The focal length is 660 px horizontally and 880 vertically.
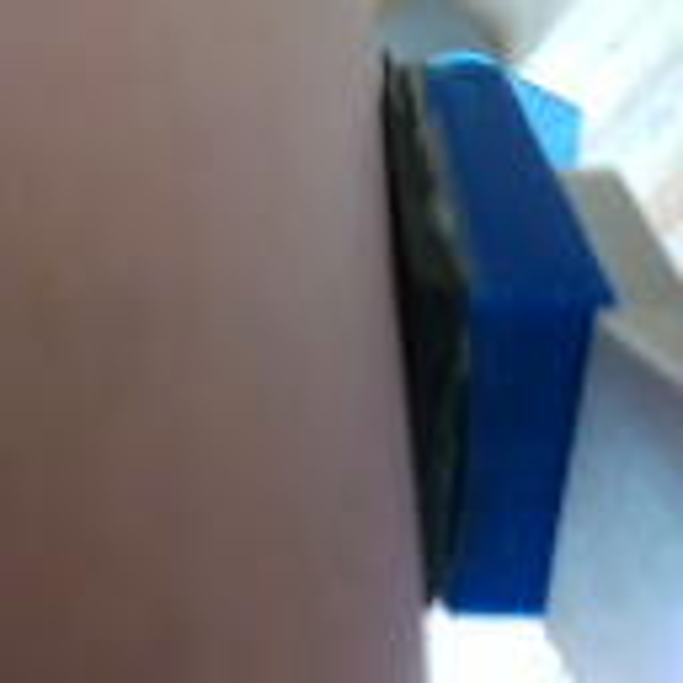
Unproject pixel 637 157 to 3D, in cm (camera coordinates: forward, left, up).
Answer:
(40.3, -17.9, 8.3)

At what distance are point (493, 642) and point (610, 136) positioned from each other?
312mm

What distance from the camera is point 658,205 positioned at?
0.415m

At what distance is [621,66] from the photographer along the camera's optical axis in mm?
383

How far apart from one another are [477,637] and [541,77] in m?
0.332

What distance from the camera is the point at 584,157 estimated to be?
1.316ft

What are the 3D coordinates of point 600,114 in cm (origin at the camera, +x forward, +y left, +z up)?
(39.3, -15.2, 9.9)

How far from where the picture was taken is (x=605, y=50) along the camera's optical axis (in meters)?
0.379

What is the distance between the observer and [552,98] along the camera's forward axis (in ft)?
1.049

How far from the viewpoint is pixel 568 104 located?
1.074ft

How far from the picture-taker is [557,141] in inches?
12.38

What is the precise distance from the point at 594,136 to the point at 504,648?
12.40 inches

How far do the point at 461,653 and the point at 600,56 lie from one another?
35.5cm

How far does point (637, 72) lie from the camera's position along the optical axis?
0.385 meters
